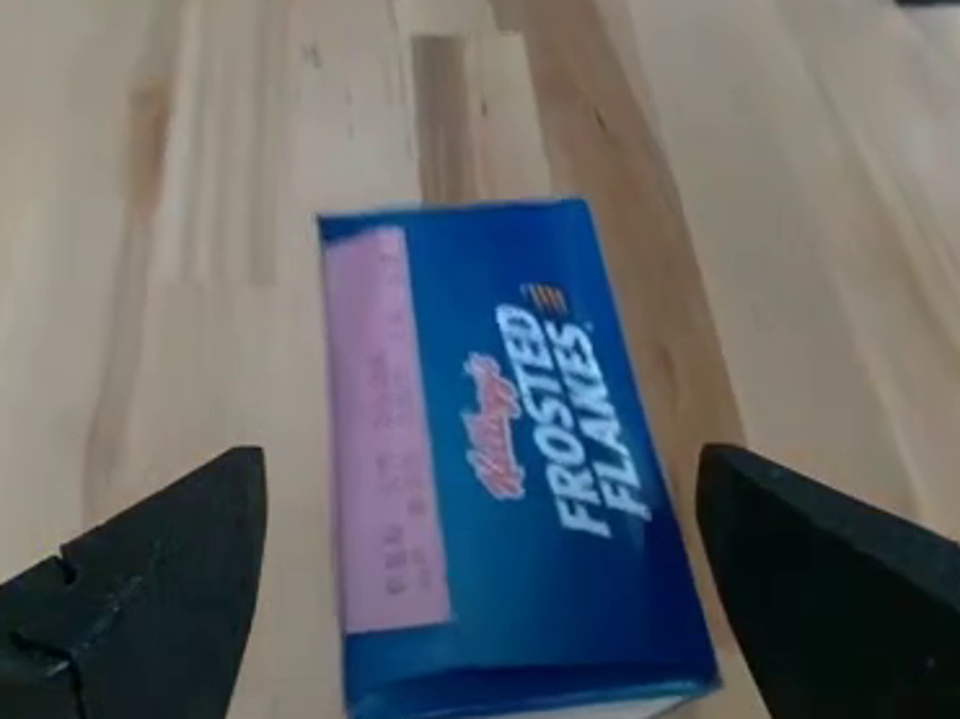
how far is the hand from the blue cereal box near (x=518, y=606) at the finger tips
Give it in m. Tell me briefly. Around 0.019 m to the blue cereal box.
